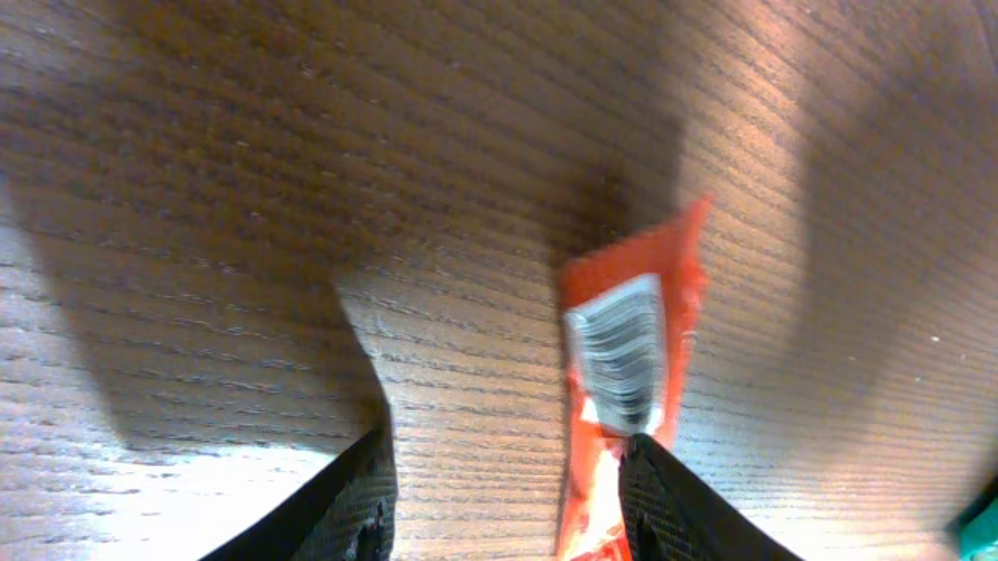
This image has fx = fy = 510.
what is distance of the barcode to the camera Roughly 102 mm from the viewpoint.
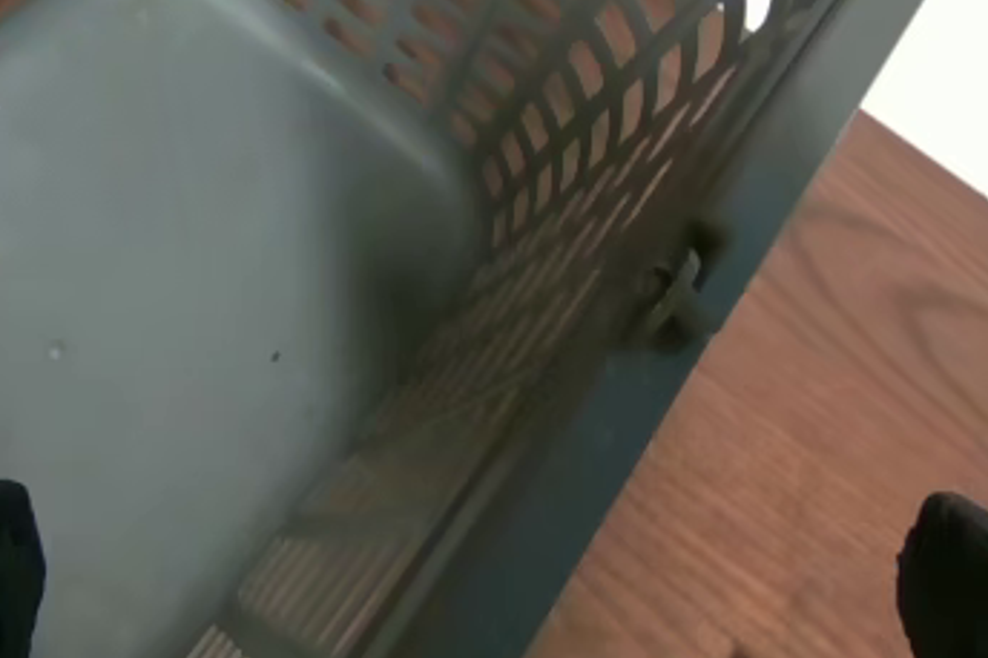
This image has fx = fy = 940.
what is distance of the grey plastic lattice basket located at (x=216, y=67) to the camera Roughly 457 mm from the viewpoint.
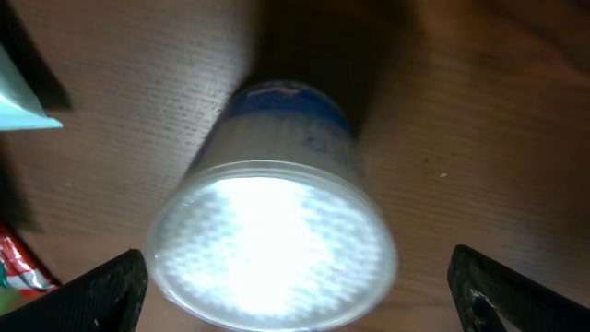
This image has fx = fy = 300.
what is distance of the dimpled round white cap to the camera Roughly 93 mm from the viewpoint.
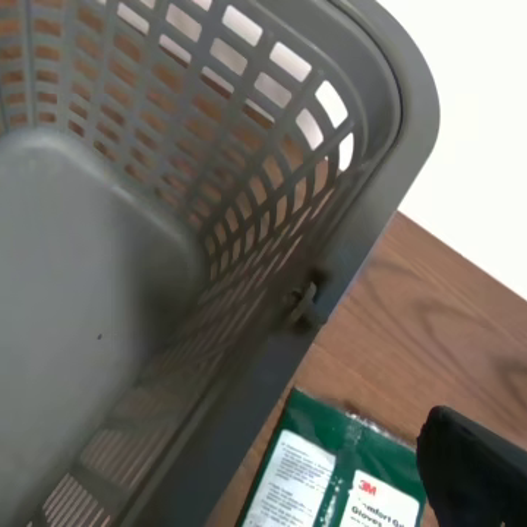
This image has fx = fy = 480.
what is distance of the grey plastic lattice basket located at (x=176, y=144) to the camera Roughly 387 mm from the viewpoint.
